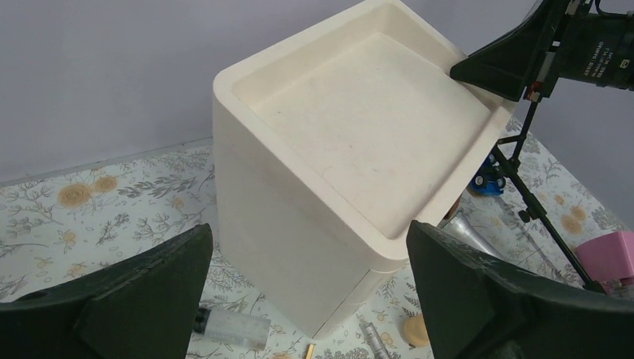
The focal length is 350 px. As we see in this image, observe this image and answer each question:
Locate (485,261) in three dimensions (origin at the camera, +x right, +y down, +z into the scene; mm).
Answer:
(46, 23, 96)

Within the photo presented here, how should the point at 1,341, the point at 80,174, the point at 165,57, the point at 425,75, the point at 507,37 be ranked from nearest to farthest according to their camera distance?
the point at 1,341 → the point at 507,37 → the point at 425,75 → the point at 165,57 → the point at 80,174

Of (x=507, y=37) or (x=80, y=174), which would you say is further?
(x=80, y=174)

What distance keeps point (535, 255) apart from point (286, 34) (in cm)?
53.2

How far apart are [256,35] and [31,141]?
0.33 meters

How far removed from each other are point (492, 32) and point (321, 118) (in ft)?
2.07

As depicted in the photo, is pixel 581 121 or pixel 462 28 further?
pixel 581 121

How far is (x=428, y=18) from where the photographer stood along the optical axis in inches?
24.56

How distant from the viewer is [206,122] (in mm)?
572

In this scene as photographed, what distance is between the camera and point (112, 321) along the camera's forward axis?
75mm

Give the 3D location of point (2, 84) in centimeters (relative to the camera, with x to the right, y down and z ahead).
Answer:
(-34.9, -10.5, 38.3)

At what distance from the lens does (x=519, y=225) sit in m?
0.61

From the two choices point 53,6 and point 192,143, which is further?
point 192,143

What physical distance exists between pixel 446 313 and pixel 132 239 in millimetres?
454

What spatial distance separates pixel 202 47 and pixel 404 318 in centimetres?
45.3

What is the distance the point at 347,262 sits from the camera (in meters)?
0.26

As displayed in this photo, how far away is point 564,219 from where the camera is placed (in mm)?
636

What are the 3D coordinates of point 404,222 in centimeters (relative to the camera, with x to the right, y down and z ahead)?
(6.6, 3.3, 26.5)

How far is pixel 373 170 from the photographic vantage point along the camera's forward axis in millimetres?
291

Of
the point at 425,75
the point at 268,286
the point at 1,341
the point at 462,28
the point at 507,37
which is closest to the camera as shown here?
the point at 1,341

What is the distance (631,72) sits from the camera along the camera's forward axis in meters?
0.29

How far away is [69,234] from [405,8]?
502mm

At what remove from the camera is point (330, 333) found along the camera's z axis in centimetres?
41.6
